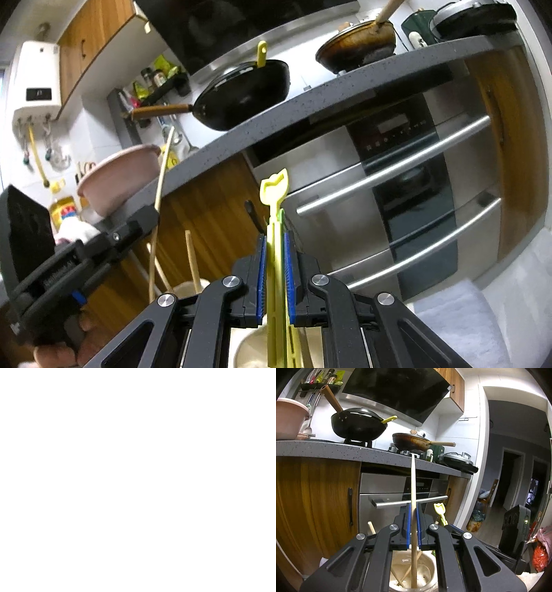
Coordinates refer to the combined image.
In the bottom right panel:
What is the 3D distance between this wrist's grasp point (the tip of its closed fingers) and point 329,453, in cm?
27.2

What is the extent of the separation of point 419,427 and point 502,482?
3428mm

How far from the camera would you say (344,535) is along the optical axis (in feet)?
1.071

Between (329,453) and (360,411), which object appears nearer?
(329,453)

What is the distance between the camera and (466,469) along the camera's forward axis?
0.778m

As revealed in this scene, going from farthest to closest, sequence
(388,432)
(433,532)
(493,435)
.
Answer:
(493,435), (388,432), (433,532)

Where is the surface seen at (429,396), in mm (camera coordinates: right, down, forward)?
(170, -838, 802)

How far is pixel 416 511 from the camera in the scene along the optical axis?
109 millimetres

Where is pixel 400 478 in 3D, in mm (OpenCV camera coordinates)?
(-53, -9, 450)

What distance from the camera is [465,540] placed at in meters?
0.063

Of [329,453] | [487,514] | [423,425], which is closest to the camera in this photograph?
[329,453]

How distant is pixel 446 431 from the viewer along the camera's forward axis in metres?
1.228

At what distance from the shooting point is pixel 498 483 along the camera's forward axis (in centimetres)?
256.3

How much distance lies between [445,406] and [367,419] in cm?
105.0

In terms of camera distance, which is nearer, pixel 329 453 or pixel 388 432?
pixel 329 453

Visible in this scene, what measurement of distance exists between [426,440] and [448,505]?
21.41 inches

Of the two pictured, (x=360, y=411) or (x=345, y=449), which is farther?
(x=360, y=411)

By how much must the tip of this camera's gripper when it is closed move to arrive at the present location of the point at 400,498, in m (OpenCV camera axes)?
(-0.054, 0.047, 0.348)

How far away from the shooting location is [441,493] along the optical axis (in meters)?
0.705

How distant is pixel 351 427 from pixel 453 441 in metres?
1.111

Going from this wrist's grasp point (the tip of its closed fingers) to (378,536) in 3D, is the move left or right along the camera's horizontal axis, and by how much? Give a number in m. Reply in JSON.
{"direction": "left", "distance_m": 0.026}

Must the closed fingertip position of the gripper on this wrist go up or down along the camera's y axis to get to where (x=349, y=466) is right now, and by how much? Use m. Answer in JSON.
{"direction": "up", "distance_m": 0.083}

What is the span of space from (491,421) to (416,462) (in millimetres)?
2654

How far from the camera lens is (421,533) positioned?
78mm

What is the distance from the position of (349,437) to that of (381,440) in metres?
0.471

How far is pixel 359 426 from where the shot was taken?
0.417 metres

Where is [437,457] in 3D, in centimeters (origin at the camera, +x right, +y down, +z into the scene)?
(25.7, -24.0, 106.3)
